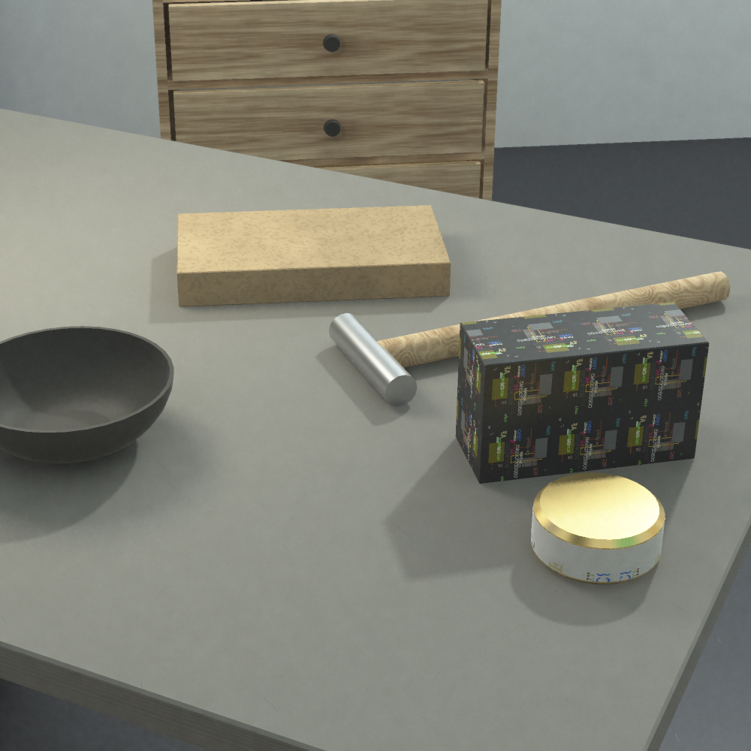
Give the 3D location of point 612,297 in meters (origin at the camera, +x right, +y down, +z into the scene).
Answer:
(0.196, -0.064, 1.311)

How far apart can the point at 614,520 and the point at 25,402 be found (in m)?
0.453

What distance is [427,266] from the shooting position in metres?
1.351

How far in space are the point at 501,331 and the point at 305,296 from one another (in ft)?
0.944

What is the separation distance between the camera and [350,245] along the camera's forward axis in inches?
54.26

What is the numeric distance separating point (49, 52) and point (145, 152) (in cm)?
199.9

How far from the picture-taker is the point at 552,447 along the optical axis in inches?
43.73

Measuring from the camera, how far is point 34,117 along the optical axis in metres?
1.737

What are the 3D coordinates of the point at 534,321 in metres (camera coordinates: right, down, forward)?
(0.112, -0.038, 1.121)

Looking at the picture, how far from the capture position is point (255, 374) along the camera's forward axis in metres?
1.246

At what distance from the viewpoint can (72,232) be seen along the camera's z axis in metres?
1.475

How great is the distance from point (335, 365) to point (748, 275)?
400mm

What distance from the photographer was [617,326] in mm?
1116

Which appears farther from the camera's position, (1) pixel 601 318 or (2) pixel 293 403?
(2) pixel 293 403

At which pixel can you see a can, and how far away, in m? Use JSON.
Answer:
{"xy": [597, 528], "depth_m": 1.007}

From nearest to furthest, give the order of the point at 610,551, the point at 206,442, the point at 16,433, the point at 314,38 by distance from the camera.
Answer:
the point at 610,551 < the point at 16,433 < the point at 206,442 < the point at 314,38

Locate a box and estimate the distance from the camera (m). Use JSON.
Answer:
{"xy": [579, 391], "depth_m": 1.093}

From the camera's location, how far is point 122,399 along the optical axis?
1191 millimetres

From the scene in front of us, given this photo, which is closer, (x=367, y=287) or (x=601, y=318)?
(x=601, y=318)
